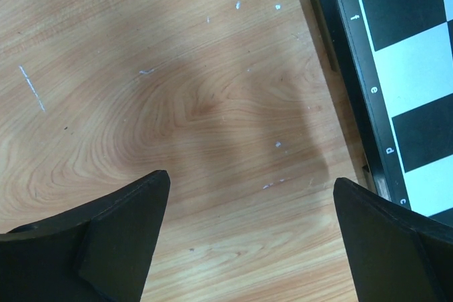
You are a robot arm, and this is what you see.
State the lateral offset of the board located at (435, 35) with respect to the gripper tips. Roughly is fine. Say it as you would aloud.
right by eight centimetres
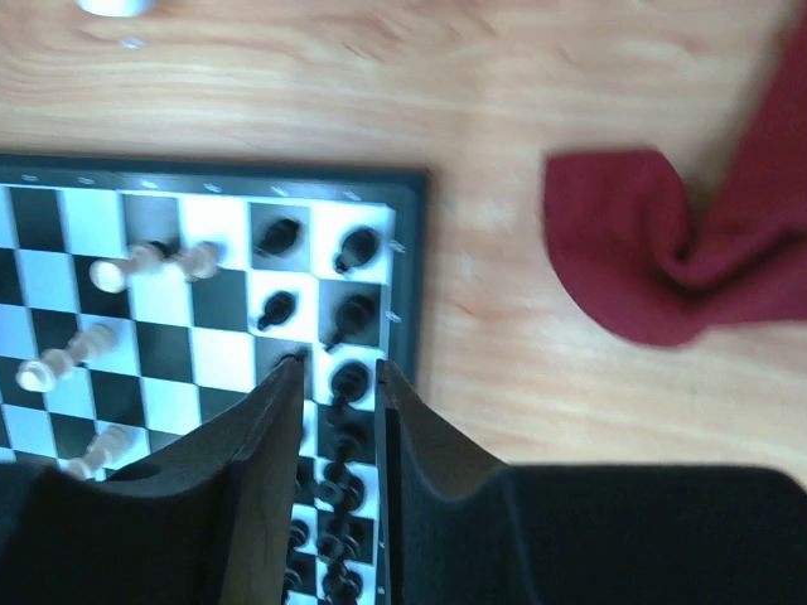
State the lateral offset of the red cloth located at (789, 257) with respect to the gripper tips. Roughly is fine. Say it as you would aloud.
right by fourteen centimetres
